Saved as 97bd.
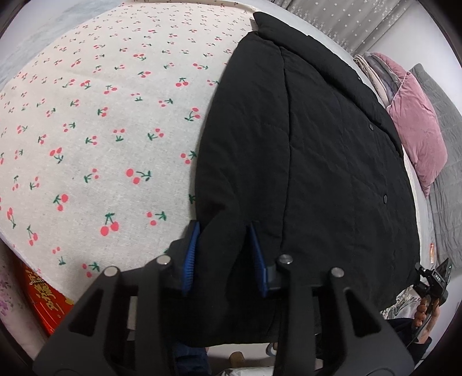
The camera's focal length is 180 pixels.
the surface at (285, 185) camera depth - 147 millimetres.
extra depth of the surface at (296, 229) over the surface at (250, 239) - 31 millimetres.
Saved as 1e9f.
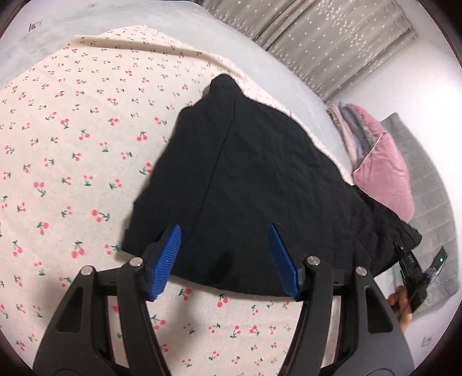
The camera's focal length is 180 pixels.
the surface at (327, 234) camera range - 266 millimetres.
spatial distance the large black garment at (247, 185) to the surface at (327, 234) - 184 millimetres.
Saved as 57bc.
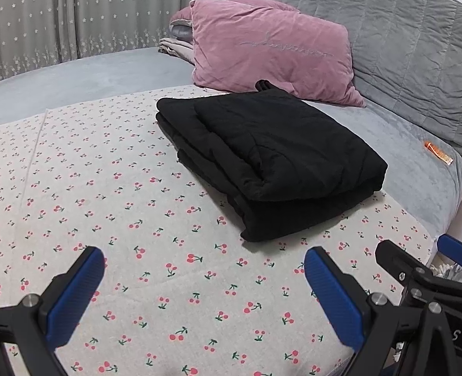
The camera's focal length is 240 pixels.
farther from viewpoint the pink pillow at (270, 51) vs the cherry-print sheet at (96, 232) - The pink pillow.
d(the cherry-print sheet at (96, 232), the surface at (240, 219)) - 183 millimetres.
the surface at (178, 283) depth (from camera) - 228 millimetres.
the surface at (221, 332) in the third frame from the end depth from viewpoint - 86 millimetres.
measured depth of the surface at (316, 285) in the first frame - 61 millimetres.
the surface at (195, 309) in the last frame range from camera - 211 millimetres.
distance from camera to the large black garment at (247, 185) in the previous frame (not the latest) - 214 millimetres.
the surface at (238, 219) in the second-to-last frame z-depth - 185 millimetres.
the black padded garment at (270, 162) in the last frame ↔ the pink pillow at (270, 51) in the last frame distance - 575 millimetres.
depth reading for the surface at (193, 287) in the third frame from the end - 92 millimetres.
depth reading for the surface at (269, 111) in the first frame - 167 millimetres.
